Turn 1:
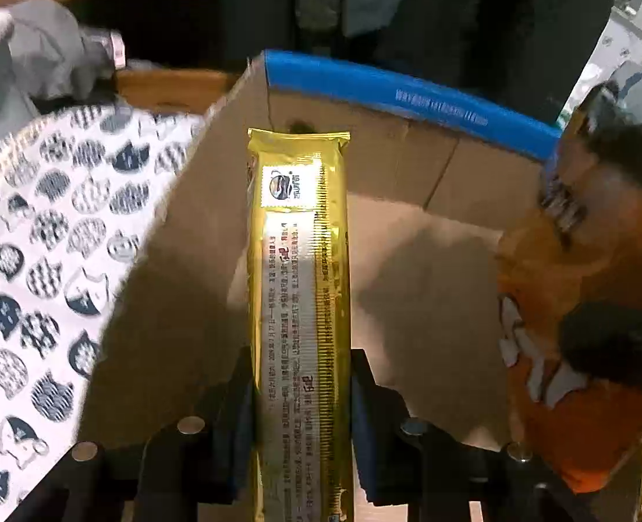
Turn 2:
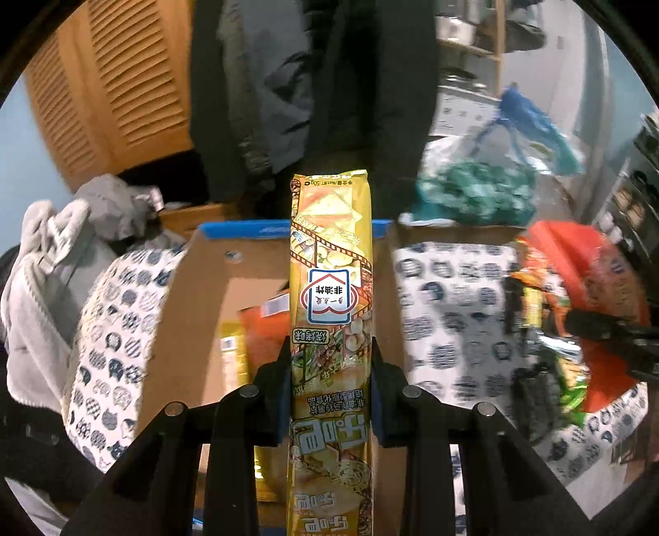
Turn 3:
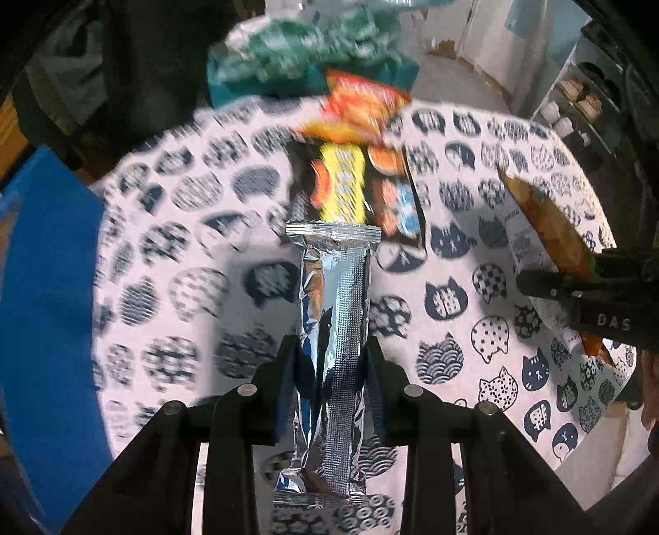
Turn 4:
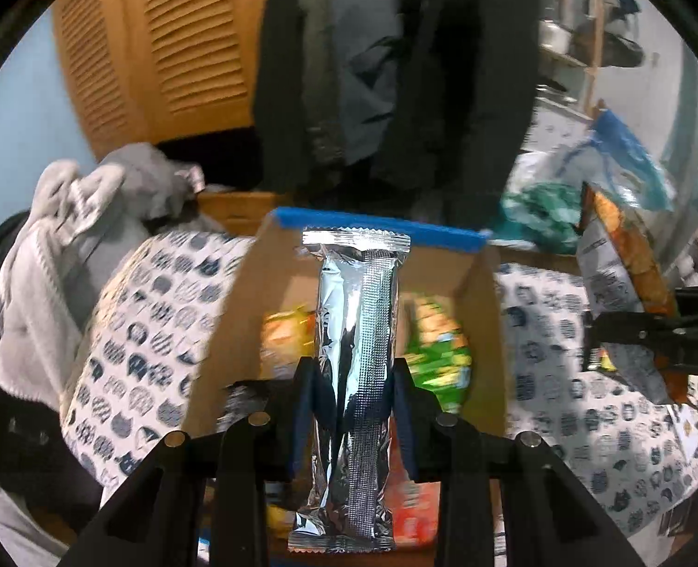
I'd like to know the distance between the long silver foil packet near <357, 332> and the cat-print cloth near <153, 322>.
36.7 cm
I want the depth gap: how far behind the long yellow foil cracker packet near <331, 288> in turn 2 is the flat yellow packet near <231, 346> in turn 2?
16.4 cm
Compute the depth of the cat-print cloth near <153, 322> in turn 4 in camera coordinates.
33.6 cm
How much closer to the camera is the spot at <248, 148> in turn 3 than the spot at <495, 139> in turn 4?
16.6 cm
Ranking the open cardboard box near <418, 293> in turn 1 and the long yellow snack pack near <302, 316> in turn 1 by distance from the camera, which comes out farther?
The open cardboard box
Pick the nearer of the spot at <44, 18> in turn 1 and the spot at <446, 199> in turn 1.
The spot at <446, 199> in turn 1
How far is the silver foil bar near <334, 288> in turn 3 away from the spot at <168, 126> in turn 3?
36.9 cm
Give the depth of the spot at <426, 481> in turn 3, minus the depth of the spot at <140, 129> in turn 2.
-41.8 cm
